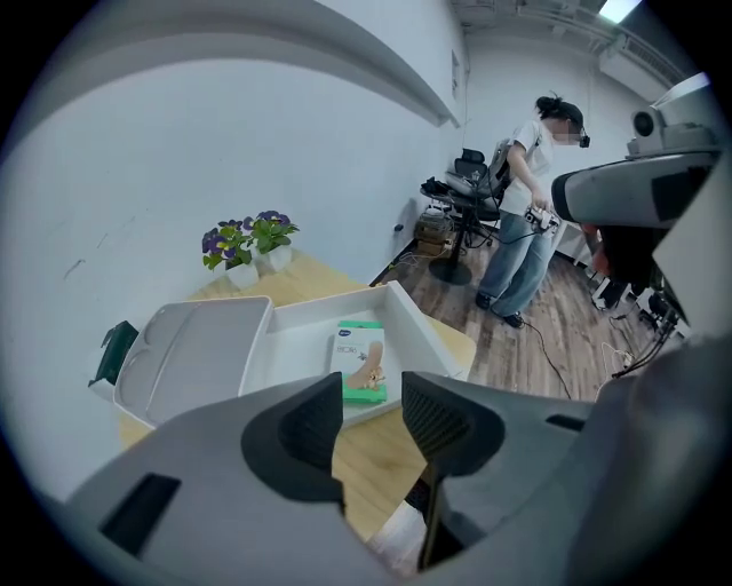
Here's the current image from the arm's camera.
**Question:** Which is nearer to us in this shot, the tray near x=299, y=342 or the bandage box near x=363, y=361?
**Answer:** The bandage box is nearer the lens.

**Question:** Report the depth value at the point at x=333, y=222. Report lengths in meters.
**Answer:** About 0.752 meters from the camera.

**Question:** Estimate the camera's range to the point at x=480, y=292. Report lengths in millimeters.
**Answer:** About 1186 millimeters.

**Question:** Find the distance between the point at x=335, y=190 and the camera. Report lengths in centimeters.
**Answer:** Looks like 68.2 centimeters.

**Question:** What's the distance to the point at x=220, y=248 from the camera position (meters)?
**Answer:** I'd say 0.275 meters.

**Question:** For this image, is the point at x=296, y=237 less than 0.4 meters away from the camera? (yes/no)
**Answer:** no

